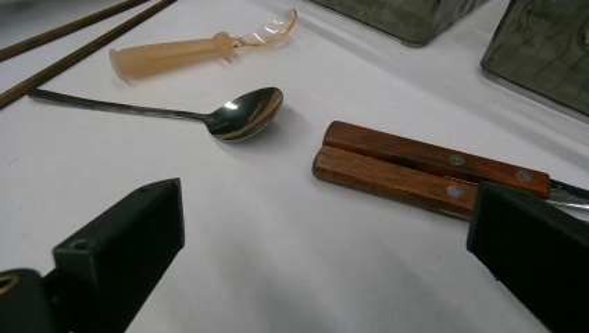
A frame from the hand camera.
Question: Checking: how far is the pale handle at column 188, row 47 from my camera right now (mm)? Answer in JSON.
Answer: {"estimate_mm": 203}

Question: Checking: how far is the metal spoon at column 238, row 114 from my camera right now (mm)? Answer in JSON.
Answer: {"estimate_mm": 157}

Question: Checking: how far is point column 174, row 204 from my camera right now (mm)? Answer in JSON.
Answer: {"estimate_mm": 79}

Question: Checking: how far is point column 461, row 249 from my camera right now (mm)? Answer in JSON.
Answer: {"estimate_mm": 120}

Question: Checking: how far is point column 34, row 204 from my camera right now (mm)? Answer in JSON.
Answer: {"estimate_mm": 151}

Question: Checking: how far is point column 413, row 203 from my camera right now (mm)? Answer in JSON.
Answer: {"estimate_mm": 129}

